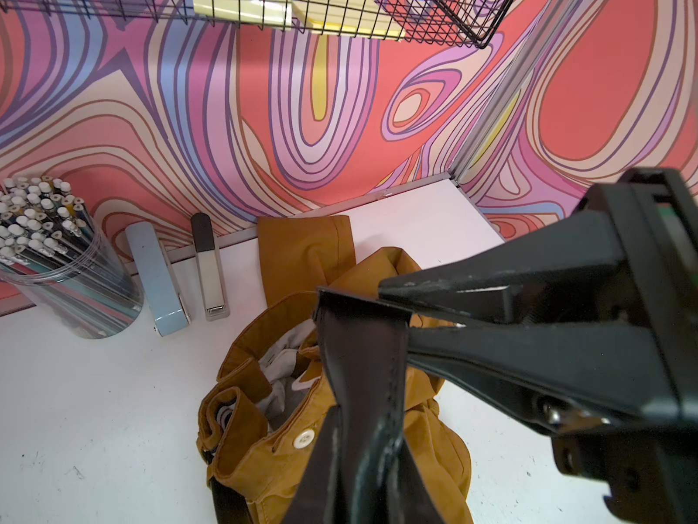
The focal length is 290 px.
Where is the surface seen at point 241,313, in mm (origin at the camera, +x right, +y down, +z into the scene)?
(-165, 74, 458)

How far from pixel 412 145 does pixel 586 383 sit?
0.644 m

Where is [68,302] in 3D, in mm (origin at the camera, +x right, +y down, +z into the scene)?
(-300, 41, 323)

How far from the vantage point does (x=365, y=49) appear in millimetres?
429

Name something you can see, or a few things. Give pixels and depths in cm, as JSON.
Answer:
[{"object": "belt", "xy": [363, 363], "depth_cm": 9.2}]

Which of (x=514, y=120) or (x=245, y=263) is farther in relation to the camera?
(x=514, y=120)

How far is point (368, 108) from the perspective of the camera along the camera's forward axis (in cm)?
51.2

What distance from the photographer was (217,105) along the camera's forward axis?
14.93 inches

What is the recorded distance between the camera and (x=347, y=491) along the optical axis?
6.6 centimetres

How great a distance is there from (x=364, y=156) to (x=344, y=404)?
22.39 inches

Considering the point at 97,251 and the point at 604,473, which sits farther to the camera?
the point at 97,251

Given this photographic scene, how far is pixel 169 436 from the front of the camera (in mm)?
359

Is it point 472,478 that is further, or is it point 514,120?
point 514,120

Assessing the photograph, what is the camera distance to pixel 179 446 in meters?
0.356

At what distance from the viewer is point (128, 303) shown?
39.0cm

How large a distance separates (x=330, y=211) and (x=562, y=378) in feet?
1.897

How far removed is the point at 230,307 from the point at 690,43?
0.790 metres

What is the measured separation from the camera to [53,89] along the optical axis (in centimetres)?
28.7
